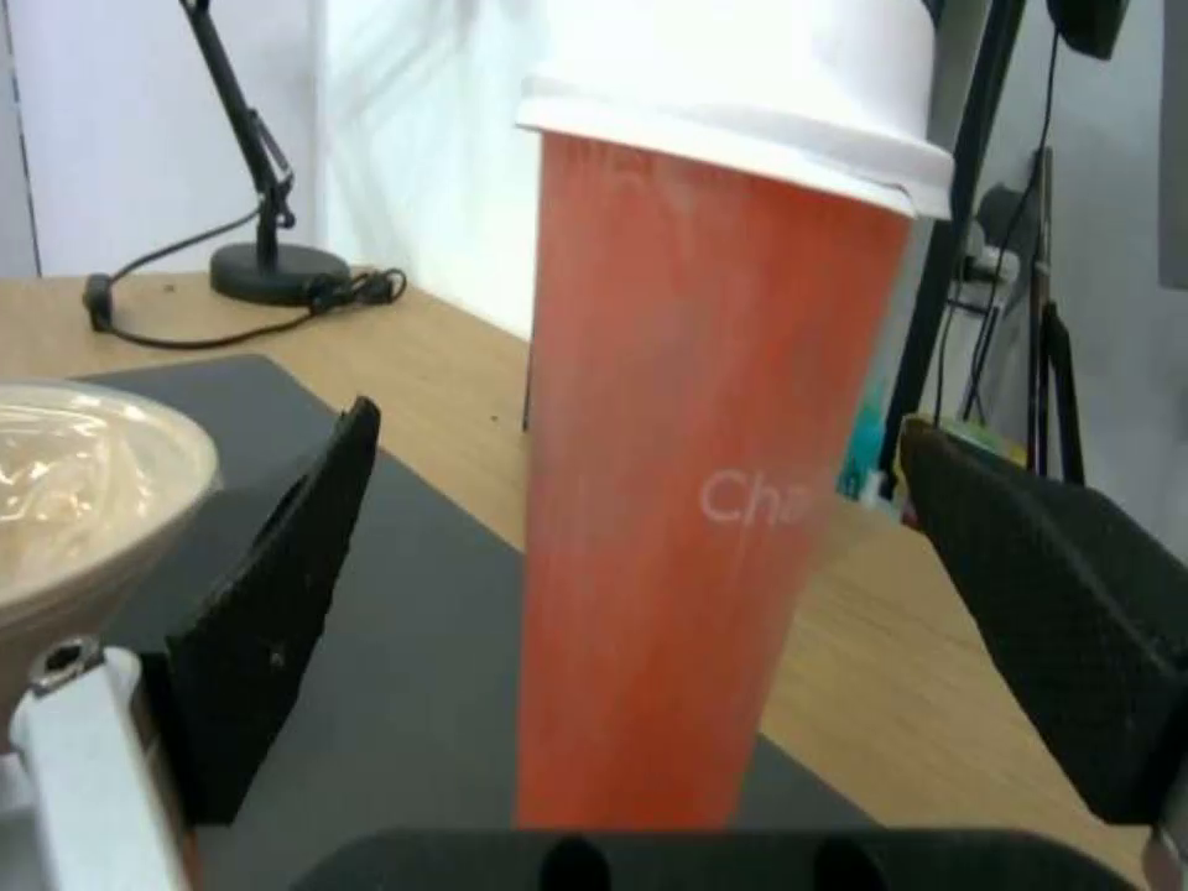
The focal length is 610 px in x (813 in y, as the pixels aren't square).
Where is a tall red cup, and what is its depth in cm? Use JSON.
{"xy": [712, 298], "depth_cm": 10.4}
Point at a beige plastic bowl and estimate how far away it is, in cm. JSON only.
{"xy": [105, 472], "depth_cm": 22.7}
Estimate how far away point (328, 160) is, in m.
0.92
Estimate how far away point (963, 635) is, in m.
0.36
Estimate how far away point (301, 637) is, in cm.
9.3
